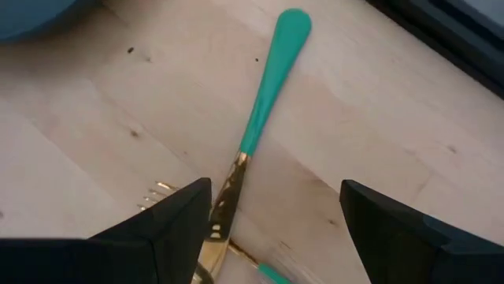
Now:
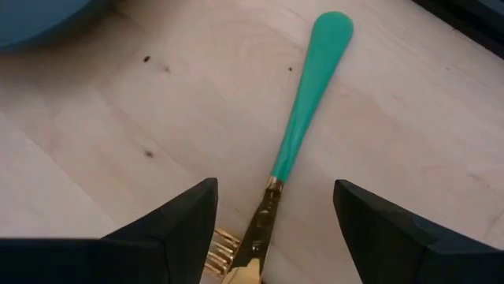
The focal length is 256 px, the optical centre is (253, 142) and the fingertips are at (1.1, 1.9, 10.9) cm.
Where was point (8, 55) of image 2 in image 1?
[9, 46]
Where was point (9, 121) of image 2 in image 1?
[9, 105]
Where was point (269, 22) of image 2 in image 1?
[239, 18]
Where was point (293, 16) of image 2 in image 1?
[260, 13]
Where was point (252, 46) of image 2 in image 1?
[224, 39]
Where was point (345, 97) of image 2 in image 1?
[303, 83]
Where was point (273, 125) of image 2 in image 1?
[241, 107]
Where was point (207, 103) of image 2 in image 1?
[184, 90]
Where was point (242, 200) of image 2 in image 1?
[214, 172]
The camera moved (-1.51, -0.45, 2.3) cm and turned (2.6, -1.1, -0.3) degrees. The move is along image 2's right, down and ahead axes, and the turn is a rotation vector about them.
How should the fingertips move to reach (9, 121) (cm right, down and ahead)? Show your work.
Same point in image 1: (9, 105)
Lens distortion: small, but there's too little parallax to triangulate reliably
Depth by eye ≈ 14.7 cm
Right of the camera ≈ -14.2 cm
Down from the camera ≈ -1.3 cm
Offset = (right, down, depth) − fingertips = (-14.2, -1.3, 14.7) − (1.1, 1.9, 10.9) = (-15.3, -3.2, 3.8) cm
If I closed now, would that point be between the fingertips? no
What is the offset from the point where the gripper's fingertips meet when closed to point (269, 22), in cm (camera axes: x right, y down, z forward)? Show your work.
Same point in image 1: (239, 18)
Lens distortion: small
With the camera's turn undone = (239, 18) rotated by (-2.6, 1.1, 0.3) degrees = (245, 32)
Disparity in x = 245 − 269 = -24 px
Pixels from centre = 245 − 253 = -8 px
Depth = (focal length × move right − pixels from centre × move ahead) ÷ disparity = (256 × (-1.51) − (-8) × 2.3) ÷ (-24) = (-386.56 − (-18.4)) ÷ (-24) = -368.16 ÷ (-24) = 15.3 cm
Right of the camera = (x − centre x) × depth ÷ focal length = (269 − 253) × 15.3 ÷ 256 = 1.0 cm
Down from the camera = (y − centre y) × depth ÷ focal length = (22 − 142) × 15.3 ÷ 256 = -7.2 cm
Offset = (right, down, depth) − fingertips = (1.0, -7.2, 15.3) − (1.1, 1.9, 10.9) = (-0.1, -9.1, 4.4) cm
If I closed now, would that point be between the fingertips? no
